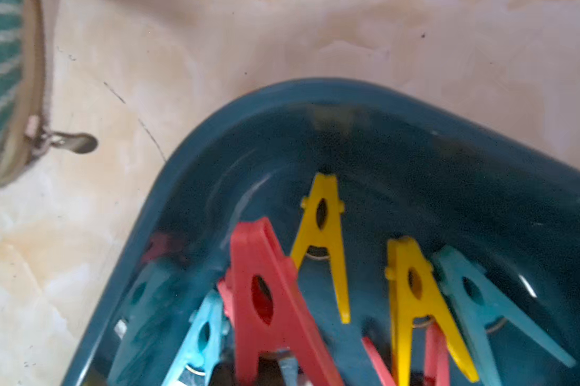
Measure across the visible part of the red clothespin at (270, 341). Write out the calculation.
Physical span ~ 2.1 cm
Edges: (235, 357), (315, 323)
Span in the image = sqrt((315 - 235)**2 + (357 - 323)**2) = 87 px
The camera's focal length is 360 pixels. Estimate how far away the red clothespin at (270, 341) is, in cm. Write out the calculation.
Depth = focal length * physical span / span in the image = 360 * 2.1 / 87 = 8.7 cm
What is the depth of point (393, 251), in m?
0.145
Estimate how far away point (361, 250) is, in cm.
15.1
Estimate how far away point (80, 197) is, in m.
0.172
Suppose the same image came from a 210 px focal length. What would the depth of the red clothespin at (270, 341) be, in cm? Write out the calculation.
Depth = focal length * physical span / span in the image = 210 * 2.1 / 87 = 5.1 cm
